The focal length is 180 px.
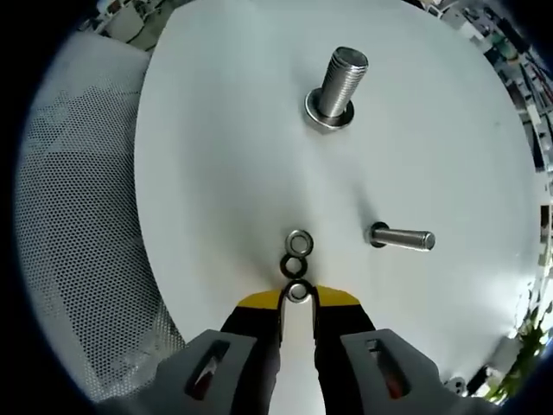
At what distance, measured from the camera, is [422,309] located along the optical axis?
4.93 inches

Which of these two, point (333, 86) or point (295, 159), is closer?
point (333, 86)

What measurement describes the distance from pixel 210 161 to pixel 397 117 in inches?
6.60

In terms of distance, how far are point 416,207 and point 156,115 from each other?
0.25 meters

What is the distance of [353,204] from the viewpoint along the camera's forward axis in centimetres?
12.7

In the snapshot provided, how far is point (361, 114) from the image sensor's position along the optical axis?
13.2 cm

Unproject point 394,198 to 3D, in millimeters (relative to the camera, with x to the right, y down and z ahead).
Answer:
(83, -7, 129)

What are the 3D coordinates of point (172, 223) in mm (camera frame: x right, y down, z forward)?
(-92, 12, 121)

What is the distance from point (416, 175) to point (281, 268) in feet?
0.45

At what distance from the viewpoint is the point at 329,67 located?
0.07 meters

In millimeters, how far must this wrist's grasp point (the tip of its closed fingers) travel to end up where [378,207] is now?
79

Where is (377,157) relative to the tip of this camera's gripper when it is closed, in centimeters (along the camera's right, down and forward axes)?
(5.8, -9.5, 0.3)

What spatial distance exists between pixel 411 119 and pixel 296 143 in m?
0.12

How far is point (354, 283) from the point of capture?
12.4 cm

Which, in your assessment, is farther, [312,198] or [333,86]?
[312,198]

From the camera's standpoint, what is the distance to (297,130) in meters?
0.13

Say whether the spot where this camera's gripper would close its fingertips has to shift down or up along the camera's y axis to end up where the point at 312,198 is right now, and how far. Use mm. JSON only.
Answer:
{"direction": "up", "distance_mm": 62}

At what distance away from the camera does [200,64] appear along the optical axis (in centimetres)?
13.0

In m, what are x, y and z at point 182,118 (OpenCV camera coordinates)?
(-0.094, -0.078, 0.126)

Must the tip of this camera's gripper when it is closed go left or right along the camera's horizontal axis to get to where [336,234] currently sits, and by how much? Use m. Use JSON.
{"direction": "right", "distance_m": 0.022}

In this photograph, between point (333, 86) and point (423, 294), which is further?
point (423, 294)

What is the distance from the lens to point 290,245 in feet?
0.40

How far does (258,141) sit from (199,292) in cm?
12.5

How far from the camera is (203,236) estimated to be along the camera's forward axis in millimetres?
122

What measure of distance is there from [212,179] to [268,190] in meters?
0.04
